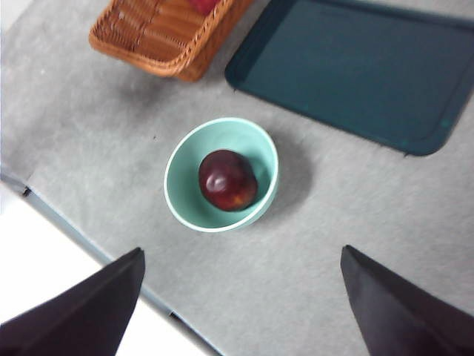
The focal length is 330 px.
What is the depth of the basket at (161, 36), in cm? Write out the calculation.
Actual size ≈ 18.6 cm
Opposite edges: (89, 40), (224, 40)
Size in the image = 224 − 89 = 135 px
Distance = focal length × actual size / size in the image = 330 × 18.6 / 135 = 45.5 cm
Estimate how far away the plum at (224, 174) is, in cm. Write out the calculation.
Actual size ≈ 6.3 cm
Opposite edges: (215, 151), (238, 210)
Size in the image = √((238 − 215)² + (210 − 151)²) = 63 px
Distance = focal length × actual size / size in the image = 330 × 6.3 / 63 = 33.0 cm
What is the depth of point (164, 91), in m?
0.47
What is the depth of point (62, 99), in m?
0.54
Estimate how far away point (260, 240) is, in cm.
34.5
